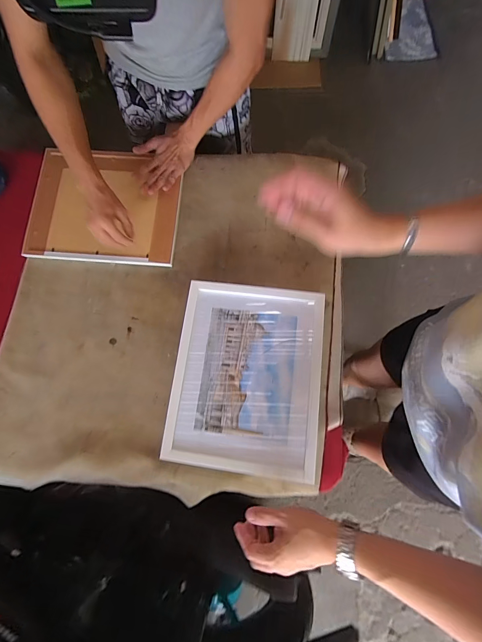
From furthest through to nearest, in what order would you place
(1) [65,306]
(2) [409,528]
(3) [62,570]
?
(2) [409,528], (3) [62,570], (1) [65,306]

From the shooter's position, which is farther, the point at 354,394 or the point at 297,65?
the point at 297,65

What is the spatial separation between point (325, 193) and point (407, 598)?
1.442ft

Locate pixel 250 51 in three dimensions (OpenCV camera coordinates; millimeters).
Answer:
(15, -442, 495)

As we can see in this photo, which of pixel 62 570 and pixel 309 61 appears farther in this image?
pixel 309 61

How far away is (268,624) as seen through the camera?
850 millimetres

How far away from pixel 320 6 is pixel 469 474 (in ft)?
6.601

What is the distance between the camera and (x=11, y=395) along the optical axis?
654 millimetres

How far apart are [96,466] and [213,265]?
0.443 meters

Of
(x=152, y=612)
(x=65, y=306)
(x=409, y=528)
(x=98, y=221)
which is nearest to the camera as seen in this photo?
(x=98, y=221)

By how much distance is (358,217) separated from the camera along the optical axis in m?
0.349

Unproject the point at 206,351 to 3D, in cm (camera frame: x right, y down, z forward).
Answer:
(-6.6, 5.6, 63.3)

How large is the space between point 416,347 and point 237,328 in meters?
0.306

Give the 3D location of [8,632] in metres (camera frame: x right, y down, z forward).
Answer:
(-0.395, 0.524, 0.606)

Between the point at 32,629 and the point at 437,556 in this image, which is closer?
the point at 437,556

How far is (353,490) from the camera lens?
127.5 centimetres

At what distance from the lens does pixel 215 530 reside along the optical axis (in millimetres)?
859

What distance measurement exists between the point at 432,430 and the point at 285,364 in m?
0.248

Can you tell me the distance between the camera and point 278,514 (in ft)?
1.547

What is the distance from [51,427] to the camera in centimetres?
64.1

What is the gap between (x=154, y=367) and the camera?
0.666m

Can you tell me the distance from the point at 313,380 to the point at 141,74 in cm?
72.4

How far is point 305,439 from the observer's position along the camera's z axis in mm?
598
